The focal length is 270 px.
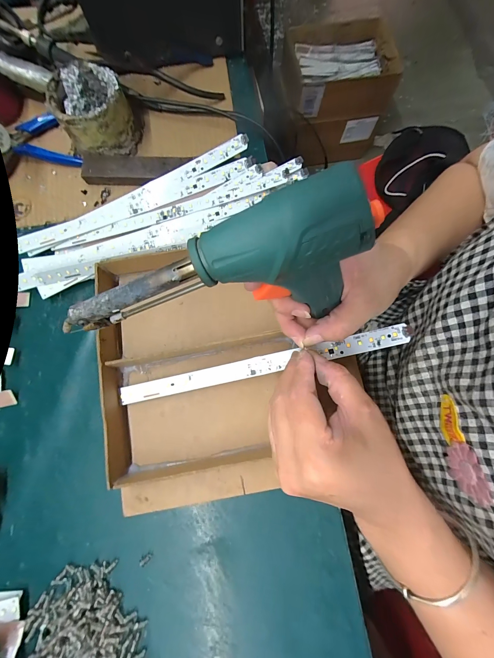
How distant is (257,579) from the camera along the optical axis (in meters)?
0.253

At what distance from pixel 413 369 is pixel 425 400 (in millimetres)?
27

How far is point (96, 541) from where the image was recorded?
263 millimetres

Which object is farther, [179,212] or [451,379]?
[179,212]

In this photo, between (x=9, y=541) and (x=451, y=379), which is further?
(x=9, y=541)

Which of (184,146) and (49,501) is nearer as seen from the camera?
(49,501)

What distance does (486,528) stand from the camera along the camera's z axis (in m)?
0.181

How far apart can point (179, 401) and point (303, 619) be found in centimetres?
22.6

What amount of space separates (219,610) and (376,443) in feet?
0.742

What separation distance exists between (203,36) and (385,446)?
1.655ft

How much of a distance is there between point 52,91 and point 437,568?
55.2cm

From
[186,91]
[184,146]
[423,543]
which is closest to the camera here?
[423,543]

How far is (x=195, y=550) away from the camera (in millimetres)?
257

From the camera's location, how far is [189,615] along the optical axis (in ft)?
0.813

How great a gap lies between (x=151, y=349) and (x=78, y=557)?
207 millimetres

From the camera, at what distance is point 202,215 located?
0.996 ft

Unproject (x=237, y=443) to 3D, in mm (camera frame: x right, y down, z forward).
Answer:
(-10, 116, 273)

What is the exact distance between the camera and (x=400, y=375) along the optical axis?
25.7 centimetres

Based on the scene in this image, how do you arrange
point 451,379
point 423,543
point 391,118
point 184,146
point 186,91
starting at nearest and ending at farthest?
point 423,543 < point 451,379 < point 186,91 < point 184,146 < point 391,118

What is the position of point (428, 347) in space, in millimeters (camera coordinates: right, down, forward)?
(152, 15, 228)

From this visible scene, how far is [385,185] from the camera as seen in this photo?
2.041 feet

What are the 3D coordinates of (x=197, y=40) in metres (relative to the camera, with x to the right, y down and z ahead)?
(-0.065, -0.376, 0.353)

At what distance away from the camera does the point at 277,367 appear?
0.260 m
